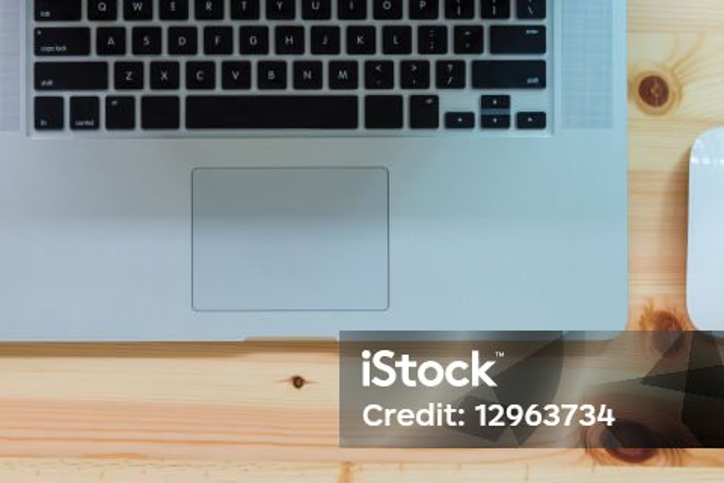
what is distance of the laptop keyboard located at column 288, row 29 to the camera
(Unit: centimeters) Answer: 67.4 centimeters
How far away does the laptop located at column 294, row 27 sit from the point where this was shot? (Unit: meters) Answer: 0.675 meters
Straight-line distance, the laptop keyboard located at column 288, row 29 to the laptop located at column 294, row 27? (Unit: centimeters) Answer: 0.3 centimeters
